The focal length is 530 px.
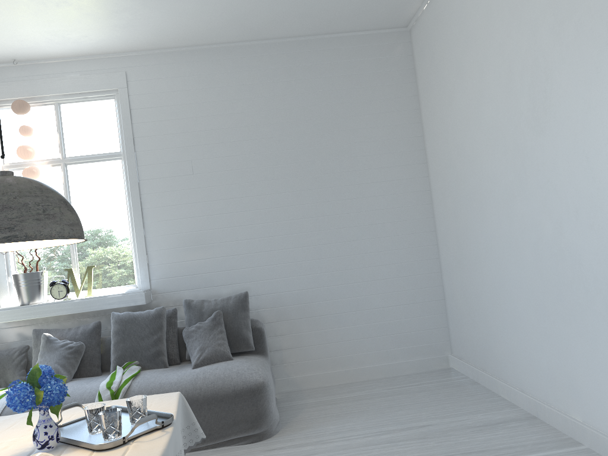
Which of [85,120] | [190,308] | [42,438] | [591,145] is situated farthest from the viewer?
[85,120]

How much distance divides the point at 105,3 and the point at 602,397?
4667mm

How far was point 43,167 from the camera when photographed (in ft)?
17.8

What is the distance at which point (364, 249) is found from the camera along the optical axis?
5.59 m

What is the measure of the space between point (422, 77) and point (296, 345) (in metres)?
3.09

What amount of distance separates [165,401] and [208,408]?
130 centimetres

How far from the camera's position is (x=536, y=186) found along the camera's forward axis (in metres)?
3.53

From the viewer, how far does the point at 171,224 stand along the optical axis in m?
5.44

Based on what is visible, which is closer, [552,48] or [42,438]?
[42,438]

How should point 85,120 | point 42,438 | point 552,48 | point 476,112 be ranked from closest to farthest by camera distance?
point 42,438, point 552,48, point 476,112, point 85,120

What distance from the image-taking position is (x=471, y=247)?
4753 millimetres

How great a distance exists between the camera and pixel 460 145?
4.72m

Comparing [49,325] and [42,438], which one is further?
[49,325]

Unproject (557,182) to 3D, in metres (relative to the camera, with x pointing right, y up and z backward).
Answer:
(1.58, 0.34, -3.29)

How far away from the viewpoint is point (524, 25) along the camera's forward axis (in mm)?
3441

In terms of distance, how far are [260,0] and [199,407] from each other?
3.50 meters

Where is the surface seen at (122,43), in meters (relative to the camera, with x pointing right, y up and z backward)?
(-1.79, 1.92, -5.21)

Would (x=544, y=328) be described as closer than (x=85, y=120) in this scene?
Yes

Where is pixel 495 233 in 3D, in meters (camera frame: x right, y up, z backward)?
(1.54, 0.03, -4.23)

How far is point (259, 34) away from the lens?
17.7ft

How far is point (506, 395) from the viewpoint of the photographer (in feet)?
14.2

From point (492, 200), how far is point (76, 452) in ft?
11.1

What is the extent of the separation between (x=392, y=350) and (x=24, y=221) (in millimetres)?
4259
